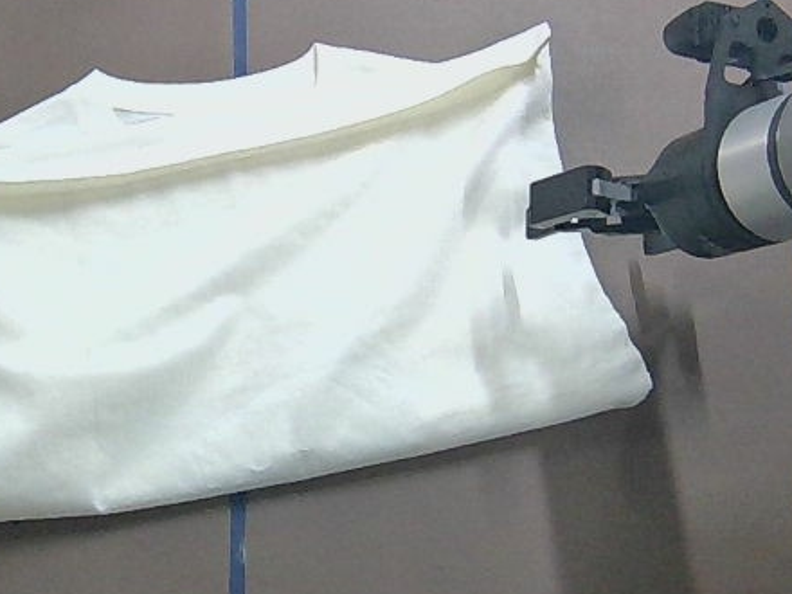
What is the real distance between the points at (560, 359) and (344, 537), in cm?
18.5
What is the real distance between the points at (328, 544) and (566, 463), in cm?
16.7
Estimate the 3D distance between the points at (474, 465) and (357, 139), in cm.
25.2
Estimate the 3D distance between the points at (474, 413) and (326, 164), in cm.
21.1
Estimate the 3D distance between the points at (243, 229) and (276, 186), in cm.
4.5
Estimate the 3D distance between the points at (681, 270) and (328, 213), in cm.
25.3
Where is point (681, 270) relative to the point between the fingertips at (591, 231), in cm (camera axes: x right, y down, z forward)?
7.4, 2.4, 4.0
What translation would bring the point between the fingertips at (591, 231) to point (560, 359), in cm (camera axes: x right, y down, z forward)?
-2.5, 8.6, -1.8
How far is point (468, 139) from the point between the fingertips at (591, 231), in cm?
11.1
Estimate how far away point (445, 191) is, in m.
0.880
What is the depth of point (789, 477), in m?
0.830
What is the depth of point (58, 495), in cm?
80.0
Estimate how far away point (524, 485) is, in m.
0.828
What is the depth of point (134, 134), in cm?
89.7
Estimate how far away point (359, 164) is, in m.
0.898
